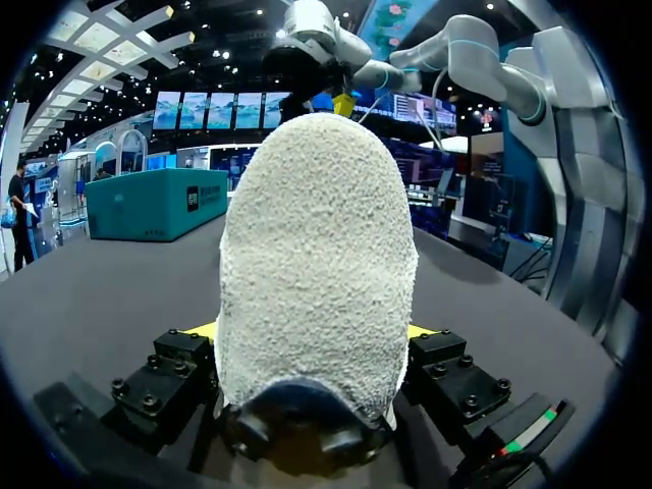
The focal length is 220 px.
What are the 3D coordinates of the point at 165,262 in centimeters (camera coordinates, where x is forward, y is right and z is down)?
(25.6, -22.4, 2.6)

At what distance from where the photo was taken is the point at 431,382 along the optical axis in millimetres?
52

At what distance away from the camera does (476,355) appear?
121 millimetres

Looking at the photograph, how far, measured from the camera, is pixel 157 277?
8.28 inches

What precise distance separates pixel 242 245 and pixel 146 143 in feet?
20.032

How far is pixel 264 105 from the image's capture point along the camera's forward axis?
4265 millimetres

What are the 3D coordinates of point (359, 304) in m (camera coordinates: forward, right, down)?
(0.056, 0.011, 0.016)

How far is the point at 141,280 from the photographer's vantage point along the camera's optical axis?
0.196 meters

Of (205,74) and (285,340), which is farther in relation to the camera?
(205,74)

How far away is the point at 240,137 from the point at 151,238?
16.348 ft

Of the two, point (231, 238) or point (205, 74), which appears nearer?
point (231, 238)

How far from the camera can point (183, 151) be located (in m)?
4.074

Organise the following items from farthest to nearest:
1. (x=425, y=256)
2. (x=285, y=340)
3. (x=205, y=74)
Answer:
(x=205, y=74), (x=425, y=256), (x=285, y=340)

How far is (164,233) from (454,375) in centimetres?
44.1

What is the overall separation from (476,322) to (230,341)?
217 mm

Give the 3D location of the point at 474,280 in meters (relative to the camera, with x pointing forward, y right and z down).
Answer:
(0.257, 0.230, 0.054)

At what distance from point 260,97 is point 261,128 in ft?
2.800

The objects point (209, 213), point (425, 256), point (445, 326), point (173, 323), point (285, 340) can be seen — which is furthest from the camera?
point (209, 213)

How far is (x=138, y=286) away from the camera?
0.181 metres

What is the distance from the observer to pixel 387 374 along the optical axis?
0.054 meters

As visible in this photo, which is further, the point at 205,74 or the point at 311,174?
the point at 205,74

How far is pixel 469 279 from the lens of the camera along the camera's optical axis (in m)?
0.260
